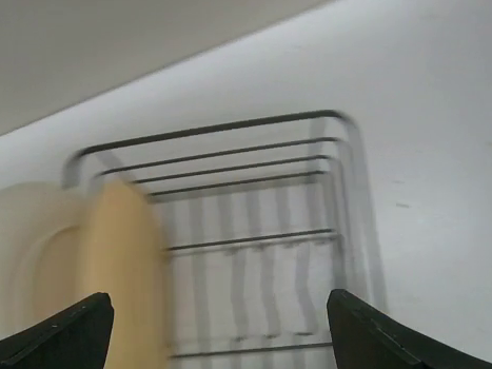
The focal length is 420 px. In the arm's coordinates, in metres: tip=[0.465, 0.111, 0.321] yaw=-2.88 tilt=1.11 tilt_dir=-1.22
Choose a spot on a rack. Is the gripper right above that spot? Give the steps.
Rack: at (263, 243)
Spot straight below the gripper: (282, 326)
Gap right in the picture ≈ -0.015 m
Gap up in the picture ≈ 0.086 m
Picture right, in the arm's axes = (cos(yaw), sin(yaw)) = (cos(-2.88), sin(-2.88)) = (-0.966, -0.259)
Picture up, in the arm's axes = (-sin(yaw), cos(yaw)) = (0.259, -0.966)
Move = gap right × picture right + gap up × picture up = -0.015 × (-0.966, -0.259) + 0.086 × (0.259, -0.966) = (0.037, -0.079) m
Goal = tip + move = (0.465, 0.111) + (0.037, -0.079) = (0.502, 0.032) m
Distance to move = √(0.037² + (-0.079)²) = 0.087 m
Lined up (within 0.02 m)? 0.087 ≥ 0.02, so no
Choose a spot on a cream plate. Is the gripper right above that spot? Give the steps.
Cream plate: at (0, 253)
Spot straight below the gripper: (282, 326)
Gap right in the picture ≈ -0.165 m
Gap up in the picture ≈ 0.043 m
Picture right, in the arm's axes = (cos(yaw), sin(yaw)) = (cos(-2.88), sin(-2.88)) = (-0.966, -0.259)
Picture up, in the arm's axes = (-sin(yaw), cos(yaw)) = (0.259, -0.966)
Move = gap right × picture right + gap up × picture up = -0.165 × (-0.966, -0.259) + 0.043 × (0.259, -0.966) = (0.171, 0.001) m
Goal = tip + move = (0.465, 0.111) + (0.171, 0.001) = (0.636, 0.112) m
Distance to move = √(0.171² + 0.001²) = 0.171 m
Lined up (within 0.02 m)? 0.171 ≥ 0.02, so no
